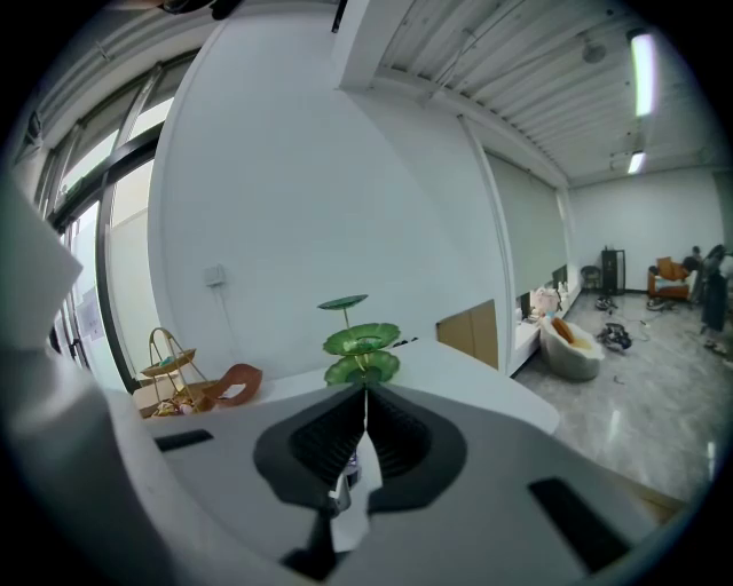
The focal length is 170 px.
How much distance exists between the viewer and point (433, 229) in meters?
0.967

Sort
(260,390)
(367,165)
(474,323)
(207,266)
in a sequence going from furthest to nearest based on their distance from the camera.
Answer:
1. (474,323)
2. (367,165)
3. (207,266)
4. (260,390)

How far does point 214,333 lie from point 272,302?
32.1 centimetres

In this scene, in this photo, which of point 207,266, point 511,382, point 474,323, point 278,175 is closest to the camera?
point 511,382

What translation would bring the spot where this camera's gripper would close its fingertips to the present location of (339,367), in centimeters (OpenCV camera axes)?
(-9.5, 20.6, 48.1)

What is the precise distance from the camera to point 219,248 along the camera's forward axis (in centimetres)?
62.2

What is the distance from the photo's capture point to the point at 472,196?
42.84 inches

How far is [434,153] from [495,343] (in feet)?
5.009

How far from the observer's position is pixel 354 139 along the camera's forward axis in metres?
0.778

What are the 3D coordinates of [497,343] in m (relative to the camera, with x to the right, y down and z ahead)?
(1.087, 0.405, 1.222)

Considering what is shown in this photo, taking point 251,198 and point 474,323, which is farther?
point 474,323

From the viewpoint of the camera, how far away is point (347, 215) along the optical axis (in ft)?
2.626

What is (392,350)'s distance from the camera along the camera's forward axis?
2.324ft

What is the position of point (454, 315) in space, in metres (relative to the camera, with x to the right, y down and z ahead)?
(0.554, 0.126, 1.039)

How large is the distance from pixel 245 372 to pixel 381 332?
23.41 inches

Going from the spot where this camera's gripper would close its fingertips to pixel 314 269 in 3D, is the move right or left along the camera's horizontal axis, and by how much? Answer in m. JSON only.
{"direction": "left", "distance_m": 0.239}

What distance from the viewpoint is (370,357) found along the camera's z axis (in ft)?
2.042

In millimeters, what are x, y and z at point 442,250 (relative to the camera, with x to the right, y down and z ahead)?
(460, -282, 996)

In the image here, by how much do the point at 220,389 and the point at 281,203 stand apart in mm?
840

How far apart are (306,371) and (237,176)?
101.0 cm

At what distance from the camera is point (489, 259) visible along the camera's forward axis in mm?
1159

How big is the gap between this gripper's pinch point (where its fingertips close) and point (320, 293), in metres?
0.712

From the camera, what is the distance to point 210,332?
0.623 meters

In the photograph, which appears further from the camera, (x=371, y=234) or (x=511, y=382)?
(x=371, y=234)

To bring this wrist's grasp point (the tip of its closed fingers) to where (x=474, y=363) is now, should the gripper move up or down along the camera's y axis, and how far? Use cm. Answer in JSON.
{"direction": "down", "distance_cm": 16.0}

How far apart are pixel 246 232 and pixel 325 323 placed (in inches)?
21.98

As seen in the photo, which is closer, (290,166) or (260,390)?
(260,390)
